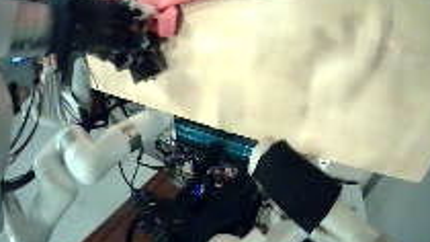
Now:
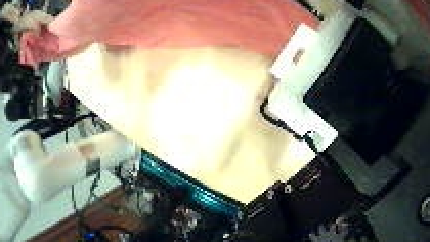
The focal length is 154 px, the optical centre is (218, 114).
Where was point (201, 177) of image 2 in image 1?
[229, 126]
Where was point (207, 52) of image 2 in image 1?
[210, 17]
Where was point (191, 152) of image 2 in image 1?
[216, 106]
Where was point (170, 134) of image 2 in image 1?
[196, 95]
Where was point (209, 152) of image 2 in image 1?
[231, 102]
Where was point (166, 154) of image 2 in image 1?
[196, 114]
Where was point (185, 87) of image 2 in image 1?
[198, 51]
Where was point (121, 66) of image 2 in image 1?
hidden
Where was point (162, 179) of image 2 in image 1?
[197, 141]
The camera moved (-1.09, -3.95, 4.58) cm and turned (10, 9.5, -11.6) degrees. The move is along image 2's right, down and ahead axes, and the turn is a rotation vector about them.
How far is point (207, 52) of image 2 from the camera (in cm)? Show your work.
In image 1: (210, 17)
Lens distortion: too large to triangulate
Depth: about 25.0 cm
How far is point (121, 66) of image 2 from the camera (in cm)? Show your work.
In image 1: hidden, so can't triangulate
Depth: about 33.1 cm
